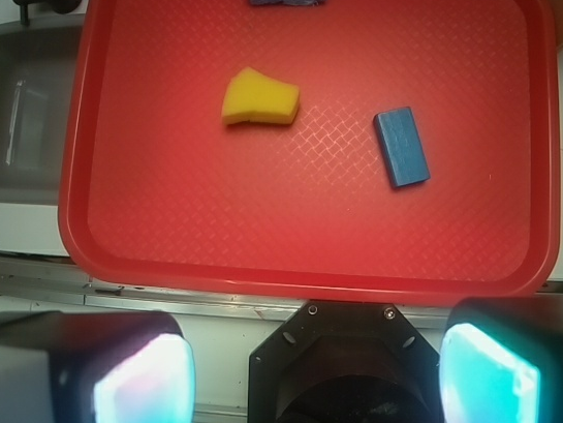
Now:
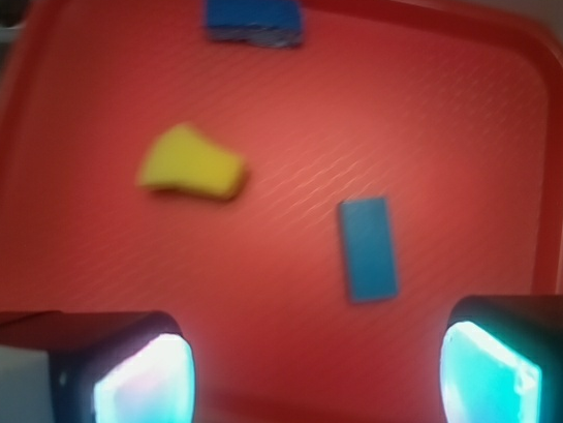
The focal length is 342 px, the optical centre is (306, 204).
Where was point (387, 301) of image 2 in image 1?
[422, 188]
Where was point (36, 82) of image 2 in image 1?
[111, 53]
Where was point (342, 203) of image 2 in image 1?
[378, 115]
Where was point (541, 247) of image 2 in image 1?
[535, 135]
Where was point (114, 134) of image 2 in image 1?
[187, 87]
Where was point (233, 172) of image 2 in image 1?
[294, 99]
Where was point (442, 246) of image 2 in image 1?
[458, 142]
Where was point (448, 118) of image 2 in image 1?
[450, 44]
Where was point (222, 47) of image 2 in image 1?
[264, 8]
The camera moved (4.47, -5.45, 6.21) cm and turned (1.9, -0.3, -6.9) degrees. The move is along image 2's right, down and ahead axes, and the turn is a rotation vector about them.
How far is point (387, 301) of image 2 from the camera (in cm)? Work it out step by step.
Same point in image 1: (422, 188)
Lens distortion: small
Corrected for the turn = (422, 188) rotated by (-1.9, 0.3, 6.9) degrees = (424, 213)
Disparity in y = 213 - 301 = -88 px
Pixels from centre = 213 - 204 = 9 px
Depth = (focal length * move down - pixels from centre * move ahead) / disparity = (342 * (-5.45) - 9 * 6.21) / (-88) = (-1863.9 - 55.89) / (-88) = -1919.79 / (-88) = 21.8 cm
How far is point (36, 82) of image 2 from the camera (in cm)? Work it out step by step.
Same point in image 1: (111, 53)
Lens distortion: too large to triangulate
Depth by eye ≈ 23.6 cm
